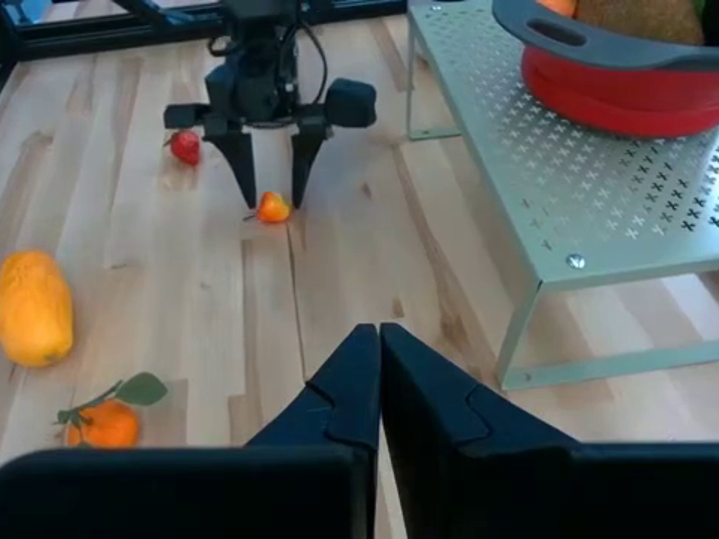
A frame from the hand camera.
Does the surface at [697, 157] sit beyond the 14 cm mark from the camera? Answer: Yes
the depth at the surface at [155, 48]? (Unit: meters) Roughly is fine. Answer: 0.69 m
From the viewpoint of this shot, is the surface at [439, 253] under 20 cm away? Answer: No
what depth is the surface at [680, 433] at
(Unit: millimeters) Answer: 339 mm
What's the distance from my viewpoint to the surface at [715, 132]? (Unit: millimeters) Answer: 324 mm
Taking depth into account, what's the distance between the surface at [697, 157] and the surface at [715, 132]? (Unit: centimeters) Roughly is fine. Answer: 3 cm
